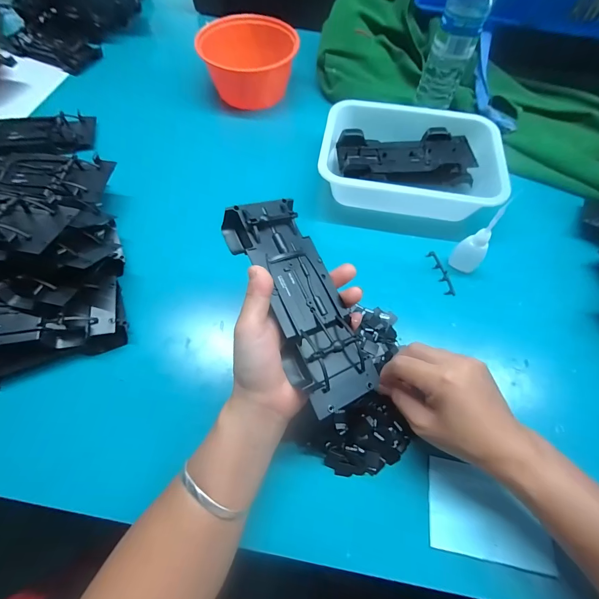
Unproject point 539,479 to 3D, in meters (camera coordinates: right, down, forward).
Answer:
(0.171, 0.128, 0.221)

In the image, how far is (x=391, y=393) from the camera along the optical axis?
29.3cm

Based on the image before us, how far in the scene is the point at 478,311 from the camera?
1.254 feet

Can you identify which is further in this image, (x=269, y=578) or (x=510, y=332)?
(x=269, y=578)

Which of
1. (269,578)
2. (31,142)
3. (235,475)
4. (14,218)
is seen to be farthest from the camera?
(31,142)

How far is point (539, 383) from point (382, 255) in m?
0.229

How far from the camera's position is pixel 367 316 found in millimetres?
368

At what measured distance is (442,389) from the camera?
24.4 centimetres

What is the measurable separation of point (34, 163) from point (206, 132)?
29.1cm

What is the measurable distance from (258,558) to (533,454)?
37.3 centimetres

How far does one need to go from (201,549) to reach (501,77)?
0.831 metres

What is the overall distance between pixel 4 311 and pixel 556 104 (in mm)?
863

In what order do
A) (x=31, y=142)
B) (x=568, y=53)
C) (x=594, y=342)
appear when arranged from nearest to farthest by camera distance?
(x=594, y=342)
(x=31, y=142)
(x=568, y=53)

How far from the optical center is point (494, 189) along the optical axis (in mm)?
412

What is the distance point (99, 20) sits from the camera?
2.026 feet

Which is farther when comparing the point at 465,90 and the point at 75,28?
the point at 75,28

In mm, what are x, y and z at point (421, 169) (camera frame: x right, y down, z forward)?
(177, -188, 450)

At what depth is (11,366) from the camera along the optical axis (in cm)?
32.1

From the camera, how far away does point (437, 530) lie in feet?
0.906

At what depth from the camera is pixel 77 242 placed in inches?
12.84

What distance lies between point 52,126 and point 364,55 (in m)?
0.528

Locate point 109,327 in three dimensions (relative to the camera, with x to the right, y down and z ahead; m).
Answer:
(-0.203, 0.029, 0.332)

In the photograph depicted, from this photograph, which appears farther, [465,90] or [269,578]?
[465,90]
